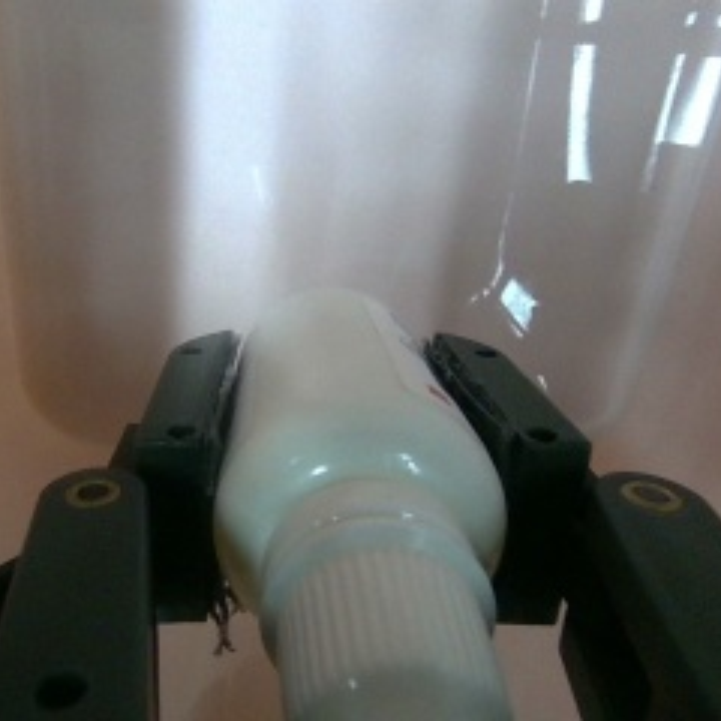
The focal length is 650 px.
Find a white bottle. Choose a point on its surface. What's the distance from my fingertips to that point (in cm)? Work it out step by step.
Where the fingertips would meet: at (317, 410), depth ≈ 11.2 cm
White bottle: at (358, 506), depth ≈ 6.6 cm
Forward = object depth - fingertip depth = 6.6 - 11.2 = -4.6 cm
Right of the fingertips ≈ 0.1 cm
Down from the fingertips ≈ 0.6 cm
Straight-line distance = √(forward² + right² + down²) = √((-4.6)² + 0.1² + 0.6²) = 4.6 cm
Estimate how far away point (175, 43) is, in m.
0.118
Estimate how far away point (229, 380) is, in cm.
9.8
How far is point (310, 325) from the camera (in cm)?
9.5
